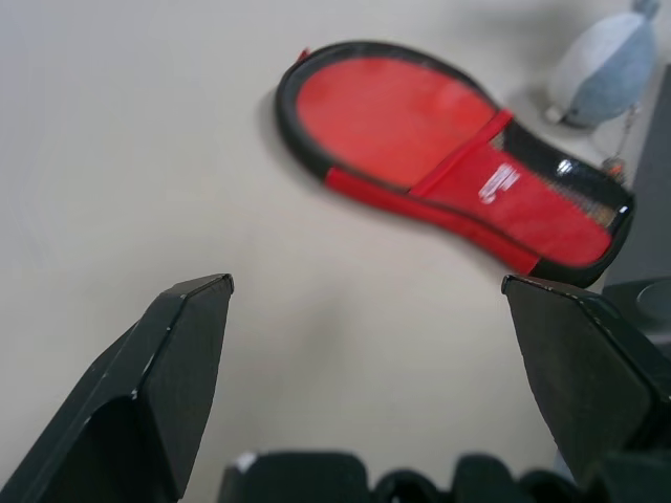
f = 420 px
Where along the depth axis is the spot at pixel (585,102), counting from the camera in centimeters? No need to be exact. Say it as you would aloud.
Answer:
Thirty-three centimetres.
How far into the scene is the spot at pixel (587,168), counting from the camera in centimeters? No need to be exact. Say it as you would aloud.
Answer:
Thirty-one centimetres.
Report the depth value at the spot at pixel (576,451). In centimeters, please. No need to be exact. Say it as you would aloud.
Answer:
Seven centimetres.
